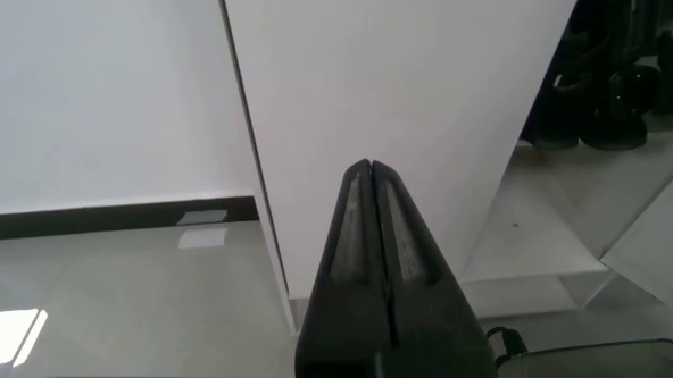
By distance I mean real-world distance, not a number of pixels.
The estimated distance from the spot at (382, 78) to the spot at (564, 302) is 520 mm.
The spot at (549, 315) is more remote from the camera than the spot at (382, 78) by 302 mm.
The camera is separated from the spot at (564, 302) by 582 mm.
